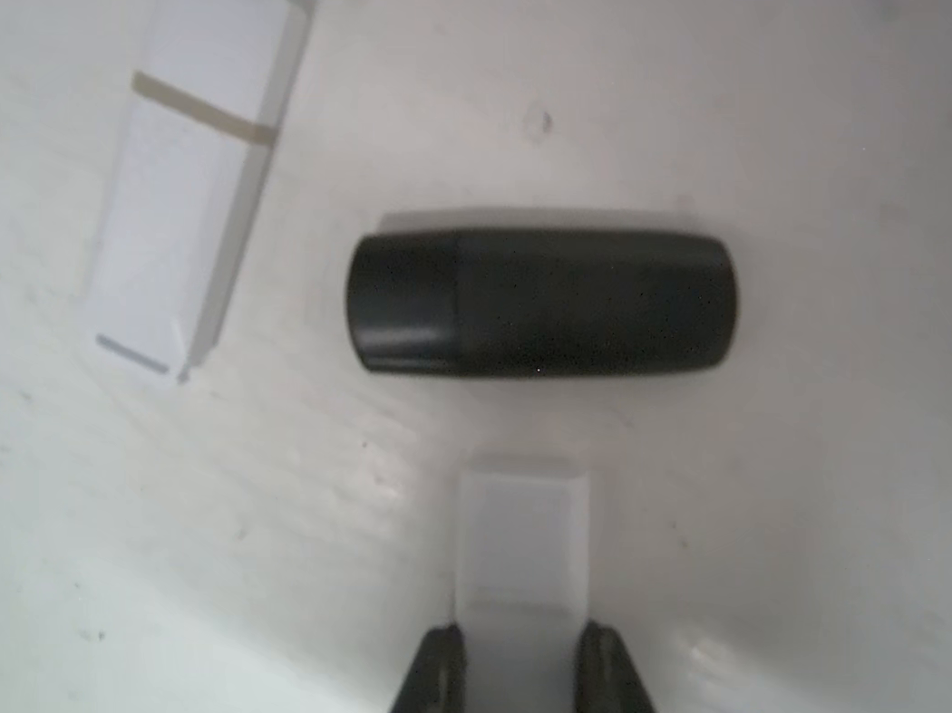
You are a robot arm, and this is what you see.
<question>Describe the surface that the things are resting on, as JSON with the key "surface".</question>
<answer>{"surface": "a whitish, slightly scuffed flat surface"}</answer>
<question>I'm curious how long the black capped drive at <538, 289> is. I need it in cm. Roughly is fine. Number only.</question>
<answer>5</answer>
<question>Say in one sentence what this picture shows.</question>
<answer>A black, rounded object with a cap-like end lies on a pale, scuffed surface, with a long white object at the upper left and a pale gripper part with dark pieces beside it at the bottom edge.</answer>
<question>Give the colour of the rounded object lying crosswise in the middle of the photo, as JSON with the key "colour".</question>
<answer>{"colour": "black"}</answer>
<question>If I'm looking through this camera, how far away is the black capped drive at <538, 289>, in cm? Roughly is fine. Number only.</question>
<answer>8</answer>
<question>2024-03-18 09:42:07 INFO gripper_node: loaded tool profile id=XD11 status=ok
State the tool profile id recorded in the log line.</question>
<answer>The tool profile id is XD11.</answer>
